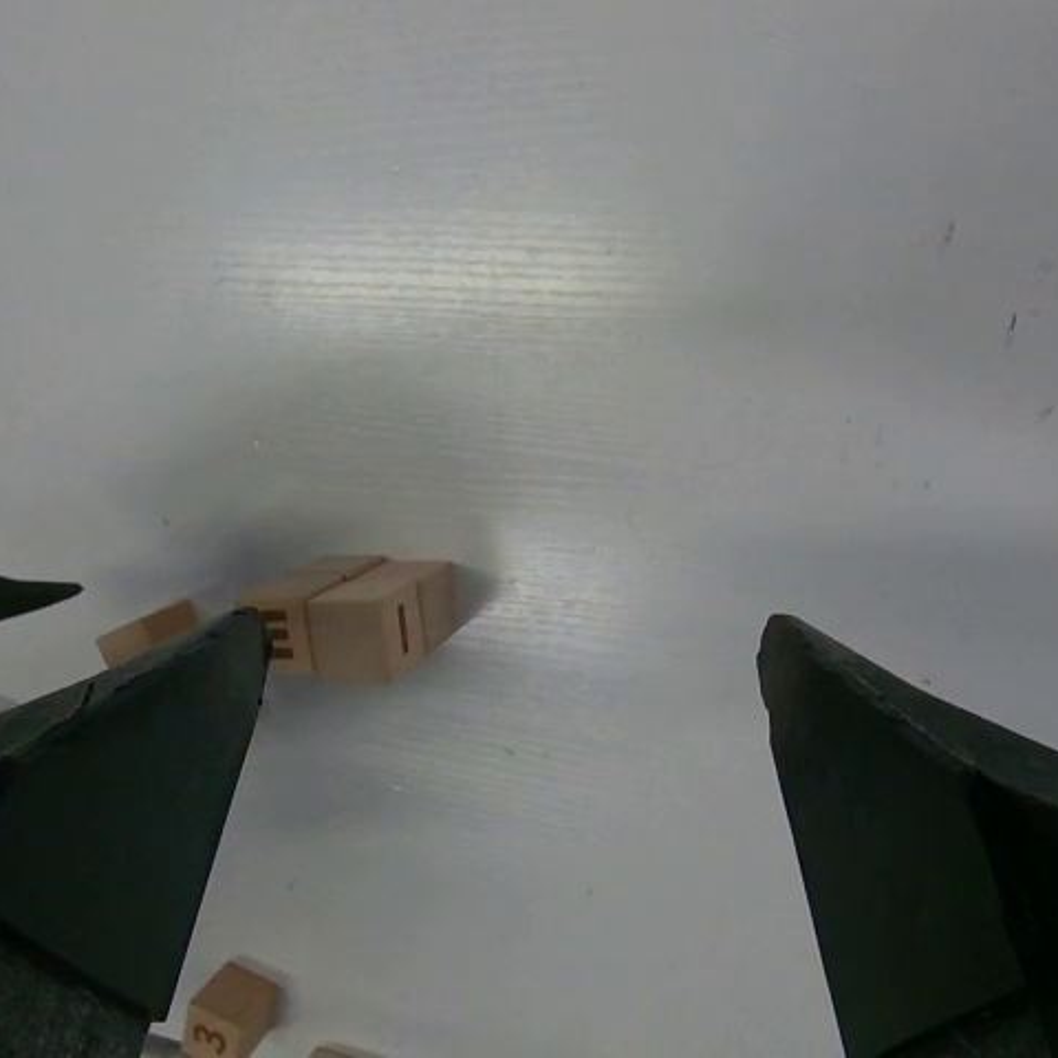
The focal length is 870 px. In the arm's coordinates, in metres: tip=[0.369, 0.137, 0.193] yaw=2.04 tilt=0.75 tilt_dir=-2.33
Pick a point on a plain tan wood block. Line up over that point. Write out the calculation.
Plain tan wood block: at (430, 574)
Spot straight below the gripper: (678, 489)
Gap right in the picture: about -0.091 m
Gap up in the picture: about -0.034 m
Picture right, in the arm's axes = (cos(yaw), sin(yaw)) = (cos(2.04), sin(2.04)) = (-0.452, 0.892)
Picture up, in the arm's axes = (-sin(yaw), cos(yaw)) = (-0.892, -0.452)
Move = gap right * picture right + gap up * picture up = -0.091 * (-0.452, 0.892) + (-0.034) * (-0.892, -0.452) = (0.071, -0.066) m
New position = tip + move = (0.369, 0.137) + (0.071, -0.066) = (0.440, 0.071) m
Length of the move = sqrt(0.071^2 + (-0.066)^2) = 0.097 m
Already lined up (within 0.02 m)? 0.097 >= 0.02, so no
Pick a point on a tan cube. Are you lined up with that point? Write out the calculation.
Tan cube: at (236, 1003)
Spot straight below the gripper: (678, 489)
Gap right in the picture: about -0.200 m
Gap up in the picture: about -0.253 m
Picture right, in the arm's axes = (cos(yaw), sin(yaw)) = (cos(2.04), sin(2.04)) = (-0.452, 0.892)
Picture up, in the arm's axes = (-sin(yaw), cos(yaw)) = (-0.892, -0.452)
Move = gap right * picture right + gap up * picture up = -0.200 * (-0.452, 0.892) + (-0.253) * (-0.892, -0.452) = (0.316, -0.064) m
New position = tip + move = (0.369, 0.137) + (0.316, -0.064) = (0.685, 0.073) m
Length of the move = sqrt(0.316^2 + (-0.064)^2) = 0.322 m
Lined up (within 0.02 m)? 0.322 >= 0.02, so no
